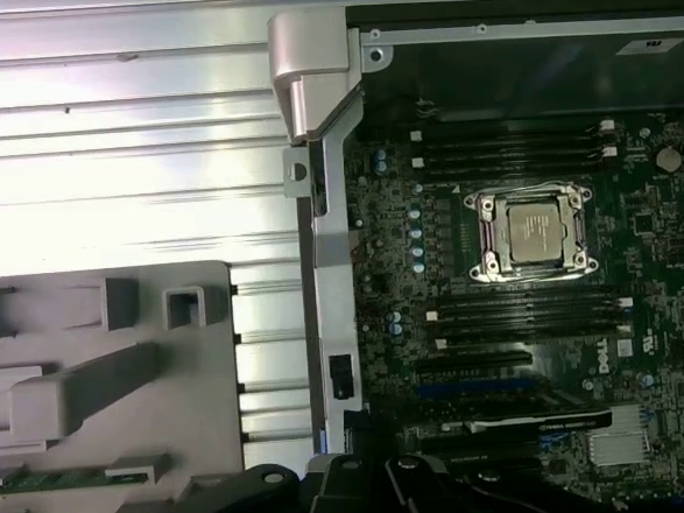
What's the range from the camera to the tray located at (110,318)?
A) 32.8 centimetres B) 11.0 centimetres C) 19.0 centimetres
A)

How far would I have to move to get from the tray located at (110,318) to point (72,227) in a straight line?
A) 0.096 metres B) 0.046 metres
A)

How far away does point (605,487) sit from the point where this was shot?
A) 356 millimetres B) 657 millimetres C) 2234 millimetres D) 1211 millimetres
A)

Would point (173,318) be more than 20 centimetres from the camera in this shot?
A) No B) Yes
B)

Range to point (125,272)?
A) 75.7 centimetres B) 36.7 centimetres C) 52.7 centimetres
B)

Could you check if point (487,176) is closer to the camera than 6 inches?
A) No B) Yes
A)

